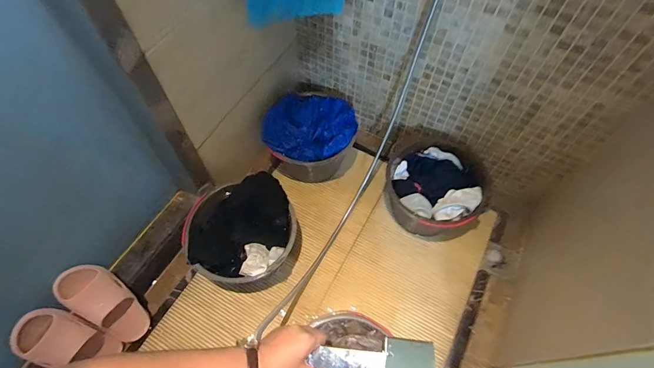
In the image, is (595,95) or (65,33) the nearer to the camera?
(65,33)

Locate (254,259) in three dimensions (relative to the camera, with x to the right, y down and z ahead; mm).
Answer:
(-174, 181, 837)

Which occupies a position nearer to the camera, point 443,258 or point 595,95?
point 595,95

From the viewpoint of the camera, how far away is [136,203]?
82.3cm

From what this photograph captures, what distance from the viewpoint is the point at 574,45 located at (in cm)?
68.8

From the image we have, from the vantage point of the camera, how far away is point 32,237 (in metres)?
0.65

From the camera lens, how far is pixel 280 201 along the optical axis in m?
0.89

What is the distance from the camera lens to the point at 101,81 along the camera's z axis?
59.7 centimetres

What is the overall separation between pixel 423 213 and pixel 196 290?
2.071 ft

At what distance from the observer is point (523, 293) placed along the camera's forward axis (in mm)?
896

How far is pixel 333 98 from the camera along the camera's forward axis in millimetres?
1022

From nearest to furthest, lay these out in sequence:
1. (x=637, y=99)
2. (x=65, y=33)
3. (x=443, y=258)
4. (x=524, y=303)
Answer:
(x=65, y=33)
(x=637, y=99)
(x=524, y=303)
(x=443, y=258)

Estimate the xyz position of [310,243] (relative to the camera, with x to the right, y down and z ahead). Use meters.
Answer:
(-0.047, 0.171, 1.007)

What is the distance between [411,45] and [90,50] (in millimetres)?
681

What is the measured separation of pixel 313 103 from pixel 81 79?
0.59 metres

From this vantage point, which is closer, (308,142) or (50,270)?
(50,270)

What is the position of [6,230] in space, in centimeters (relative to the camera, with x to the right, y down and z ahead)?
(-55.9, 8.1, 60.9)

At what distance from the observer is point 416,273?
3.195ft

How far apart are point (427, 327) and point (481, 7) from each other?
753 mm

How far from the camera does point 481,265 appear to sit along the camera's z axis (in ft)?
3.20

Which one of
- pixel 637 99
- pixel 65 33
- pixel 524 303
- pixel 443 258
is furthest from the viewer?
pixel 443 258

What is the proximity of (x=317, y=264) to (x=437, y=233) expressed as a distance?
1.168 ft

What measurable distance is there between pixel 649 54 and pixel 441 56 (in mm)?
386
